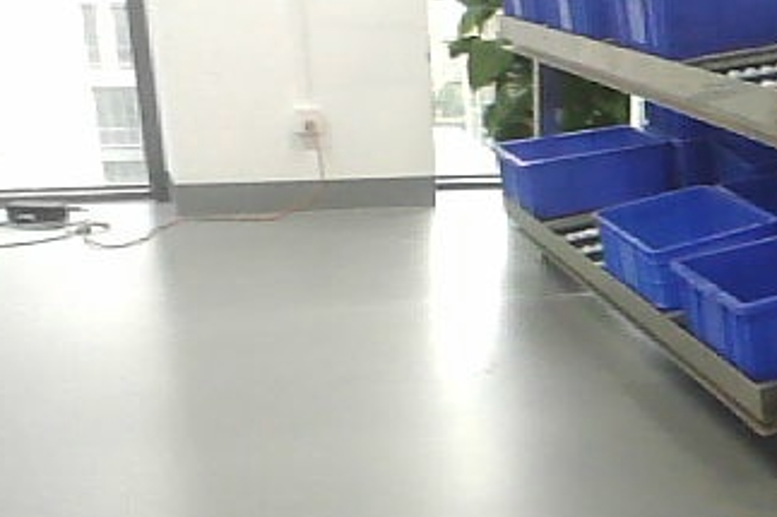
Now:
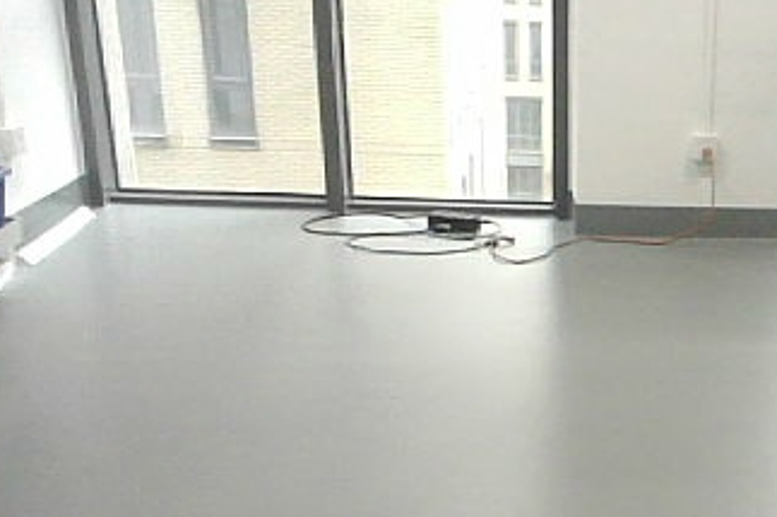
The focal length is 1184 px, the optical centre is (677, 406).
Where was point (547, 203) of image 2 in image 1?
[143, 186]
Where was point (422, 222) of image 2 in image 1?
[0, 214]
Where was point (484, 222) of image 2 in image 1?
[72, 209]
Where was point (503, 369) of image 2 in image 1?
[113, 350]
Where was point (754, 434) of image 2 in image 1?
[378, 383]
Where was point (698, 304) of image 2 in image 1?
[316, 272]
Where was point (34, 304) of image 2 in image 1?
out of view
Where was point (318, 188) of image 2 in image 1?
out of view
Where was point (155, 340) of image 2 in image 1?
out of view
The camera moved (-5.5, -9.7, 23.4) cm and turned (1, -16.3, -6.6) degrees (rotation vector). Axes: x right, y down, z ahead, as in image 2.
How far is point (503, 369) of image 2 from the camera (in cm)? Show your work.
Match in image 1: (113, 350)
Lens distortion: small
Without the rotation = (113, 350) rotated by (-1, 16.3, 6.6) degrees = (493, 334)
Disparity in y = 334 - 369 = -35 px
Pixels from centre = 334 - 406 = -72 px
Depth = (focal length * move down - pixels from centre * move ahead) / disparity = (1184 * (-9.7) - (-72) * 23.4) / (-35) = (-11484.8 - (-1684.8)) / (-35) = -9800 / (-35) = 280.0 cm
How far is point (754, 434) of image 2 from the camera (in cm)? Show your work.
Match in image 1: (378, 383)
Lens distortion: small
Without the rotation = (378, 383) rotated by (-1, 16.3, 6.6) degrees = (724, 390)
Disparity in y = 390 - 434 = -44 px
Pixels from centre = 390 - 406 = -16 px
Depth = (focal length * move down - pixels from centre * move ahead) / disparity = (1184 * (-9.7) - (-16) * 23.4) / (-44) = (-11484.8 - (-374.4)) / (-44) = -11110.4 / (-44) = 252.5 cm
